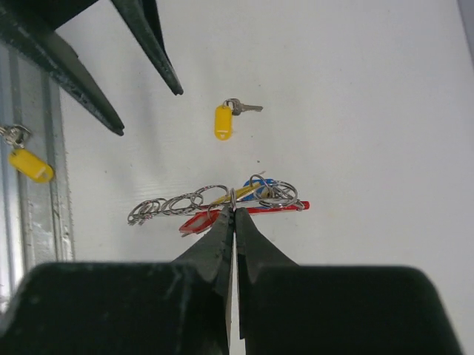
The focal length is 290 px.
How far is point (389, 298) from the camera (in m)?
0.03
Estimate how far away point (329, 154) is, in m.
0.43
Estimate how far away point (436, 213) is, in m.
0.47
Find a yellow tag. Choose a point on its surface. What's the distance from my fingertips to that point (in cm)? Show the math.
Where the fingertips would meet: at (235, 213), depth ≈ 14.9 cm
Yellow tag: at (22, 159), depth ≈ 31.1 cm
Ahead = object depth − fingertip depth = 31.1 − 14.9 = 16.2 cm
Right of the fingertips ≈ -23.4 cm
Down from the fingertips ≈ -4.0 cm
Total distance = √(ahead² + right² + down²) = √(16.2² + (-23.4)² + (-4.0)²) = 28.7 cm
